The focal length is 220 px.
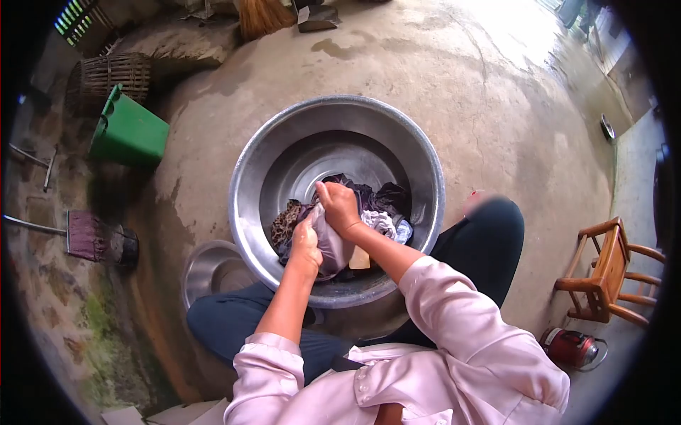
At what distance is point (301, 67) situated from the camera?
0.986m

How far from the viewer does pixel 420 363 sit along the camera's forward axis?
20.4cm

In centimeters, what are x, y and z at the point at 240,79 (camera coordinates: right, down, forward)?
(-57.9, -71.1, 105.2)

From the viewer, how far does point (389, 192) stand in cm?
73.0

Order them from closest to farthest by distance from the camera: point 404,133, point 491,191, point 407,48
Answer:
point 404,133 < point 491,191 < point 407,48

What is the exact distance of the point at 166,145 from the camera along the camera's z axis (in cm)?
103.5

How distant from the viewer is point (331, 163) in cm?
79.9

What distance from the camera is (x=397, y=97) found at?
866mm

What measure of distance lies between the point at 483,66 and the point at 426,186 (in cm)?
92.3

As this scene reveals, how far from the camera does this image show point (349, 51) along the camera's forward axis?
996mm

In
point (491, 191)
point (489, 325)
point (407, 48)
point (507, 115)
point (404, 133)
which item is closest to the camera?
point (489, 325)

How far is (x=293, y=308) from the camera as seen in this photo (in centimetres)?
33.7

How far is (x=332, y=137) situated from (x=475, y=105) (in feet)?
2.282

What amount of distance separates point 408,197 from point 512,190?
1.626 feet

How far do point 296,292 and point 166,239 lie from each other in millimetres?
925

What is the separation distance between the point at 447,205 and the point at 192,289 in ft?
3.482

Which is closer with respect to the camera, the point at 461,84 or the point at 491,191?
the point at 491,191

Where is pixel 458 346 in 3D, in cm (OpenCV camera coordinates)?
(15.1, 18.4, 19.7)

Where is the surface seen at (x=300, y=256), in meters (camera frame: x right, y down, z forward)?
(-0.070, 0.103, 0.383)

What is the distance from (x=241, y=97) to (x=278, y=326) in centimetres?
113.8

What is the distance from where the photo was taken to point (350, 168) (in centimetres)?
78.2

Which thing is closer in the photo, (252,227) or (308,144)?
(252,227)

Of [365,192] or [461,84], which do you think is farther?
[461,84]
